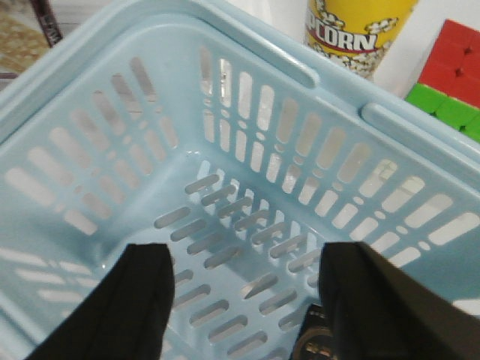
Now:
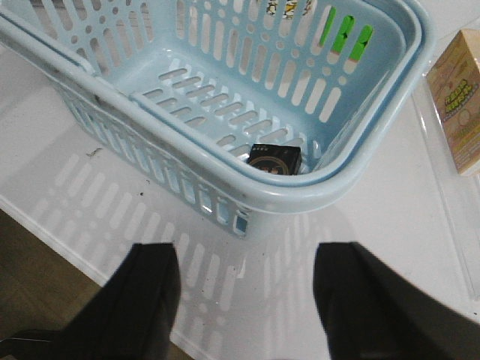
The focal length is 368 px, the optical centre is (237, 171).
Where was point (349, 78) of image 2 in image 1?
[436, 249]
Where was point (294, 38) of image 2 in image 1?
[358, 188]
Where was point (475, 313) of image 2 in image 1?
out of view
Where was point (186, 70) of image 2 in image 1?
[218, 178]
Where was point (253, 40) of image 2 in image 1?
[302, 171]
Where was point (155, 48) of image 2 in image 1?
[181, 151]
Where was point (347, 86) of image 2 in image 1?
[432, 255]
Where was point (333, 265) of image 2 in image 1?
on the gripper
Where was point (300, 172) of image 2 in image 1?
hidden
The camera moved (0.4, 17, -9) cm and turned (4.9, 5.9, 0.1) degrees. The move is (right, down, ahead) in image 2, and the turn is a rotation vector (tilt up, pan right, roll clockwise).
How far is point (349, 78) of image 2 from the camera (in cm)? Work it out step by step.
In image 1: (436, 249)
Lens distortion: small
Without the rotation = (436, 249) rotated by (-4.9, -5.9, -0.1) degrees = (393, 278)
Parallax in y = 278 − 78 = 200 px
Pixels from centre = 278 − 171 = 107 px
Depth = (focal length × move down − pixels from centre × move ahead) / parallax = (368 × 17 − 107 × (-9)) / 200 = (6256 − (-963)) / 200 = 7219 / 200 = 36.1 cm
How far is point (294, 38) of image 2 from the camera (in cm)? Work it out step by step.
In image 1: (358, 188)
Lens distortion: small
Without the rotation = (358, 188) rotated by (-4.9, -5.9, -0.1) degrees = (318, 219)
Parallax in y = 219 − 38 = 181 px
Pixels from centre = 219 − 171 = 48 px
Depth = (focal length × move down − pixels from centre × move ahead) / parallax = (368 × 17 − 48 × (-9)) / 181 = (6256 − (-432)) / 181 = 6688 / 181 = 37.0 cm
